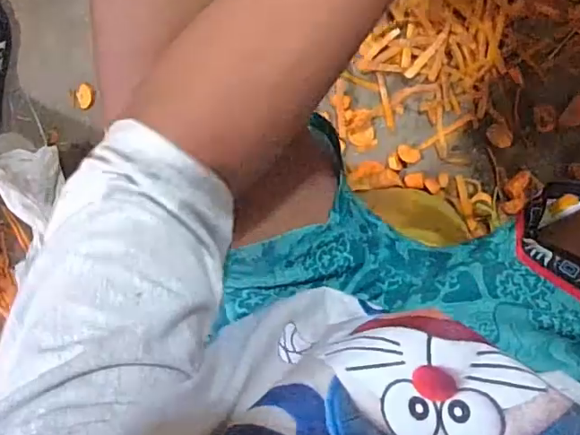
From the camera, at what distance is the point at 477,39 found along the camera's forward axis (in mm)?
736

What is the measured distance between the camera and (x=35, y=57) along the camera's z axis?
902 millimetres

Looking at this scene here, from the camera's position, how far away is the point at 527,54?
0.735 meters

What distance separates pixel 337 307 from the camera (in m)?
0.394

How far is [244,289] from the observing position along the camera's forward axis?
406 mm
